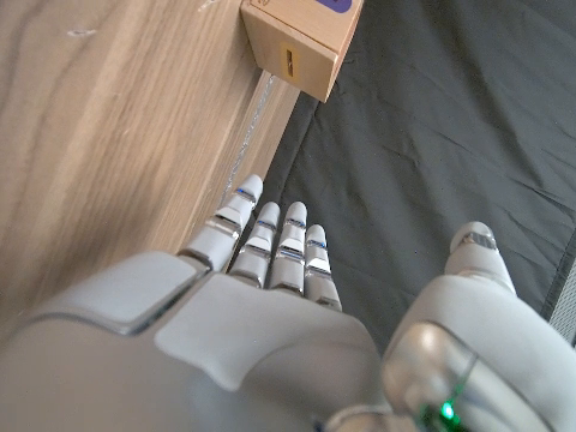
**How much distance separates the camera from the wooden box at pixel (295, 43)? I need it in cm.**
approx. 24.2cm

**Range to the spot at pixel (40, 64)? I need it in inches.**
approx. 4.6in

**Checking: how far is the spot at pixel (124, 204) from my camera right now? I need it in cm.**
approx. 19.9cm

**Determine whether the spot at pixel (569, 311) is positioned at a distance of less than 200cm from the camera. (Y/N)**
Y

